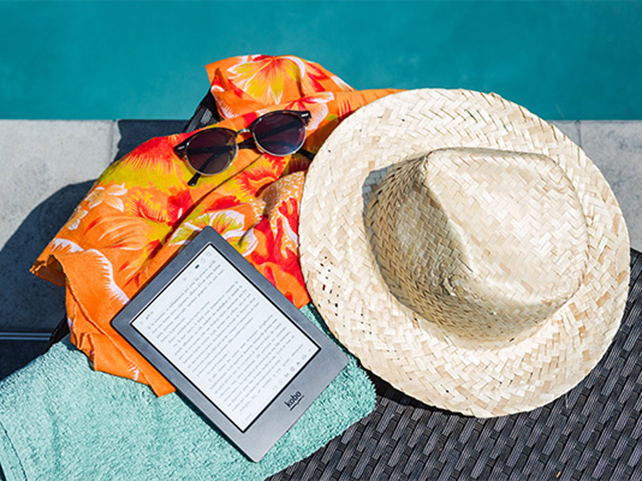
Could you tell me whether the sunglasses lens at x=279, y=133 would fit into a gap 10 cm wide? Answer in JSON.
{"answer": true}
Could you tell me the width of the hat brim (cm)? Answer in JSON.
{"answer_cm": 30.4}
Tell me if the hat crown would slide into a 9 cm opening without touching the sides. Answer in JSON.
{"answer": false}
